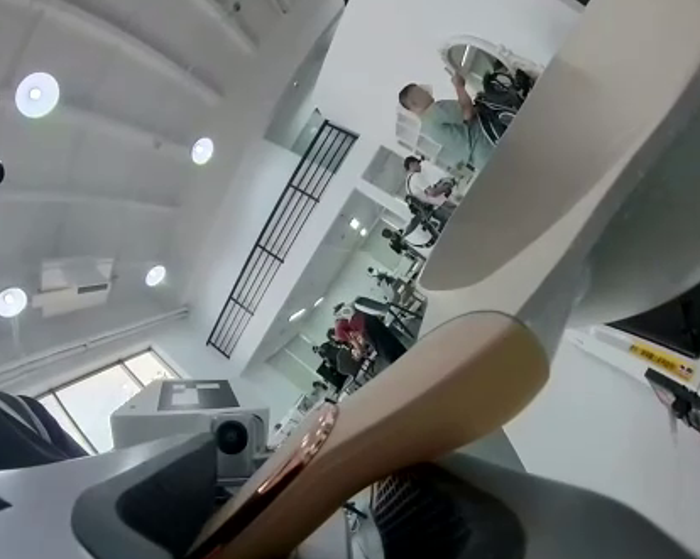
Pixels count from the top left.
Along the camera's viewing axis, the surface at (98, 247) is 339 cm out.
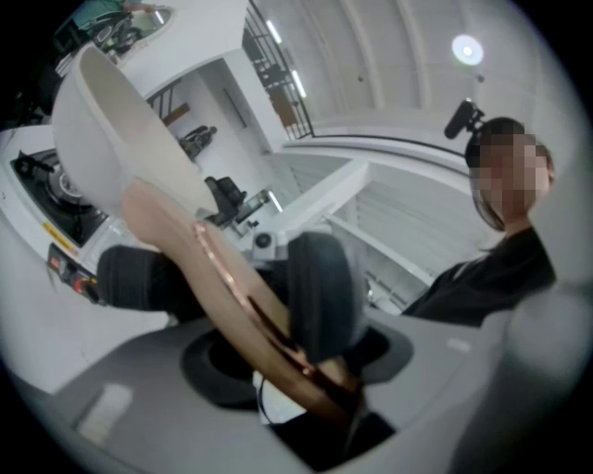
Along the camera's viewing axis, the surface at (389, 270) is 92 cm out.
